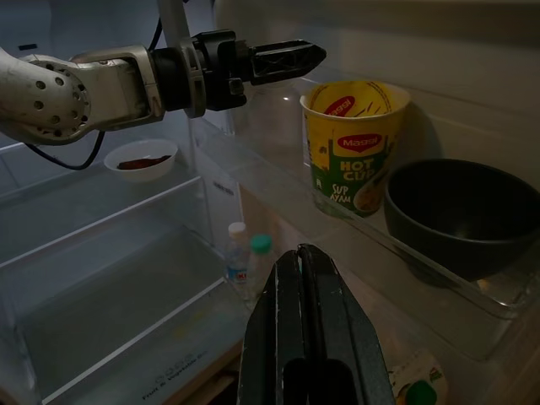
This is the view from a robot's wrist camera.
(1) Camera-wise, pixel (x=205, y=391) or pixel (x=61, y=132), which is closer?
Solution: Pixel (x=61, y=132).
(2) Camera-wise, pixel (x=531, y=188) or pixel (x=111, y=113), which is closer?
Solution: Pixel (x=531, y=188).
(3) Pixel (x=138, y=46): more than 180 millimeters from the lens or not?
Solution: Yes.
